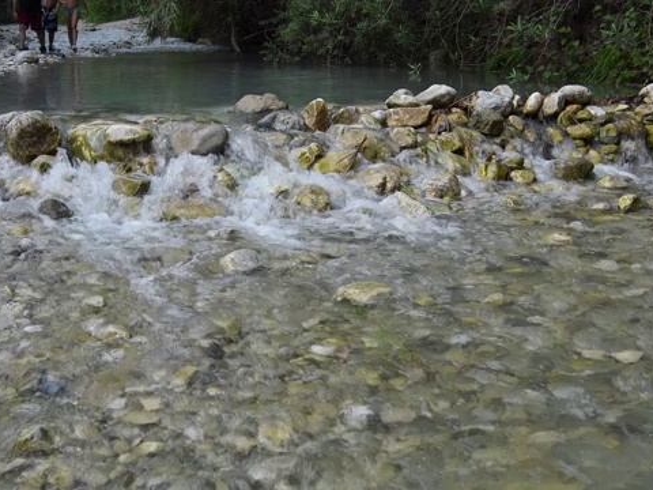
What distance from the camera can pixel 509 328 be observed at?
2915 mm

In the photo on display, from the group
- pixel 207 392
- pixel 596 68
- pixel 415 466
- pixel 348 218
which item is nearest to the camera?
pixel 415 466

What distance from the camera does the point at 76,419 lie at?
2.25 m

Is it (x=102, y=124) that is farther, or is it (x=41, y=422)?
(x=102, y=124)

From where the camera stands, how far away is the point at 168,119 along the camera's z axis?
5.87 meters

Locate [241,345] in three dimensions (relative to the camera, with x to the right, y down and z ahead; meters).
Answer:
(-0.32, 0.37, 2.79)

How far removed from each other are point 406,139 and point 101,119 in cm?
254

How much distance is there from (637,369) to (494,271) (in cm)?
105

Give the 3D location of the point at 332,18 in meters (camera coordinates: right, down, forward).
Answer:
(0.09, -3.29, 10.85)

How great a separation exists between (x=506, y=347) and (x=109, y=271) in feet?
6.19

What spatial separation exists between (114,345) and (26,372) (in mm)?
341

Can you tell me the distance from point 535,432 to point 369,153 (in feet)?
11.7

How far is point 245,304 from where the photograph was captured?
3176mm

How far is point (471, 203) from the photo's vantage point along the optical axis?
4920 mm

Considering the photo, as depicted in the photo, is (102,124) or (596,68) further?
(596,68)

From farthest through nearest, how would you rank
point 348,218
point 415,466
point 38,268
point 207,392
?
point 348,218, point 38,268, point 207,392, point 415,466

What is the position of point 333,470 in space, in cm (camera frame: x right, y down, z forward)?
(2, 62, 205)

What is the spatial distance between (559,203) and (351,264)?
187 cm

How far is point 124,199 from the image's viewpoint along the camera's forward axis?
15.4 feet

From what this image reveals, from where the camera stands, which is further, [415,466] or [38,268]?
[38,268]

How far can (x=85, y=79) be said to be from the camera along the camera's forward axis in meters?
9.28

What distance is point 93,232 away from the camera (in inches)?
166

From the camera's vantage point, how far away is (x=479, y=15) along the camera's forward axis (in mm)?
10453
